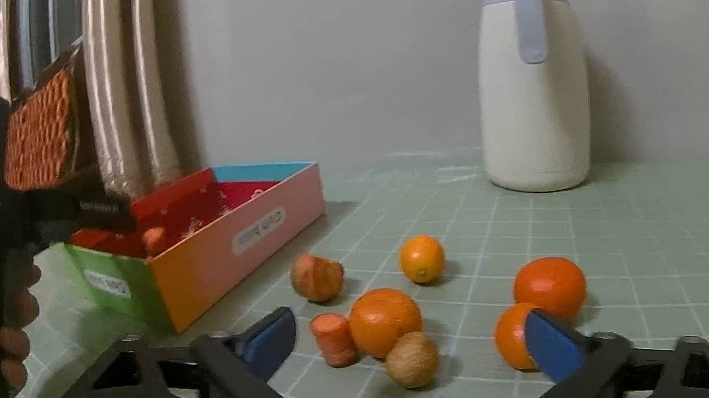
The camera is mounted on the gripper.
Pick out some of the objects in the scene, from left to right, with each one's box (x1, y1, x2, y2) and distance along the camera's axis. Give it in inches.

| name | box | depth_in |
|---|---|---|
| colorful cardboard box | [64, 162, 325, 332] | 10.8 |
| orange carrot piece | [309, 313, 359, 368] | 7.8 |

